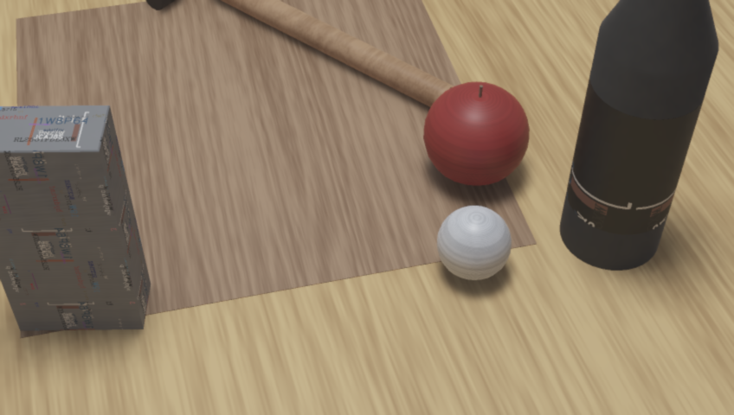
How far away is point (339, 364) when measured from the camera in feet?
2.357

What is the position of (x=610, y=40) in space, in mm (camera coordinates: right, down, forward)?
(154, -106, 658)

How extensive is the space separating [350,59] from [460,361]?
0.324 metres

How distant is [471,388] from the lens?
27.76 inches

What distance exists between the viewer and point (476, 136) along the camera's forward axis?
2.571 feet

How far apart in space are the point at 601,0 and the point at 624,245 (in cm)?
34.9

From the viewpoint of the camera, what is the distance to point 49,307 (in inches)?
28.24

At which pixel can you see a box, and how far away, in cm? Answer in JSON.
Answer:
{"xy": [68, 222], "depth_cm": 65.6}

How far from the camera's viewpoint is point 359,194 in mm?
831

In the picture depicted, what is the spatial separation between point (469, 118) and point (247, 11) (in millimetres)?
297

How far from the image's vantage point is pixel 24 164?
619 mm

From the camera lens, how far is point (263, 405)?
695 mm

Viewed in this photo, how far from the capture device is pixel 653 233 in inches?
29.80

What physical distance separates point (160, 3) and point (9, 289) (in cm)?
38.3

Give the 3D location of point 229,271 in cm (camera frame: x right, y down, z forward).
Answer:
(-10.2, 4.8, 77.5)

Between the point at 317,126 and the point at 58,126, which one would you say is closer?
the point at 58,126

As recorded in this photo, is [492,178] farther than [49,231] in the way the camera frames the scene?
Yes

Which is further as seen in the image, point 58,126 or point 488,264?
point 488,264
